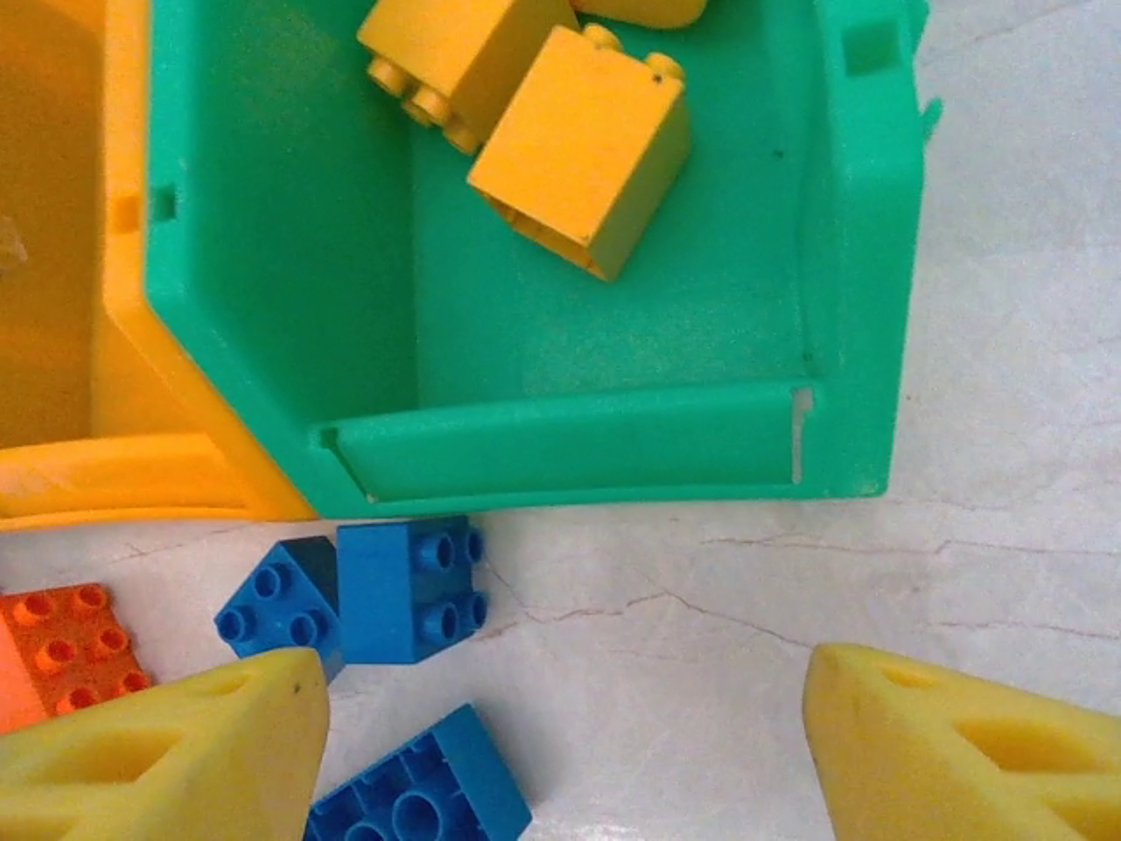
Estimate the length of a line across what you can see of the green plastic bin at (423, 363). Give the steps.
Real span ≈ 12.1 cm
Opposite edges: (148, 258), (913, 258)
Span in the image = 913 − 148 = 765 px
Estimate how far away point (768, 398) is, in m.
0.12
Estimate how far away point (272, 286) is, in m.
0.13
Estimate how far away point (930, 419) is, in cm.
14.8
